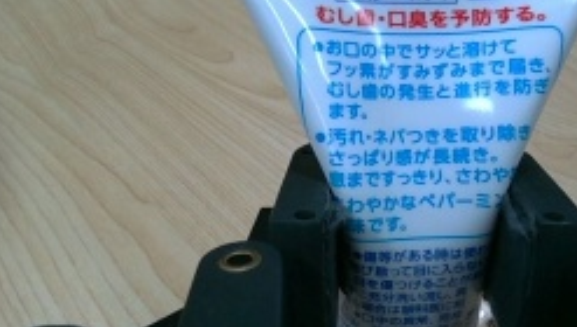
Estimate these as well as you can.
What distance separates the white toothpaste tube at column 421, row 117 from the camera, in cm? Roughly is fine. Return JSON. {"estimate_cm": 8}
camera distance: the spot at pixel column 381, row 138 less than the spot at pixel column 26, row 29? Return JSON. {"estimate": true}
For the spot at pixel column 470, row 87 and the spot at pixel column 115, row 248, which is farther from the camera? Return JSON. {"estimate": "spot at pixel column 115, row 248"}
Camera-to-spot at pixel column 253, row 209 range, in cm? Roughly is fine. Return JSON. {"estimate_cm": 26}
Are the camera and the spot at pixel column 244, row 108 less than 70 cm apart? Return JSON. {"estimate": true}
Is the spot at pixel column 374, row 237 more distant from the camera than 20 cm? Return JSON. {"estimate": false}
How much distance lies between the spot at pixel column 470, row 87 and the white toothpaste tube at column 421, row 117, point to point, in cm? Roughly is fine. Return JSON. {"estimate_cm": 1}
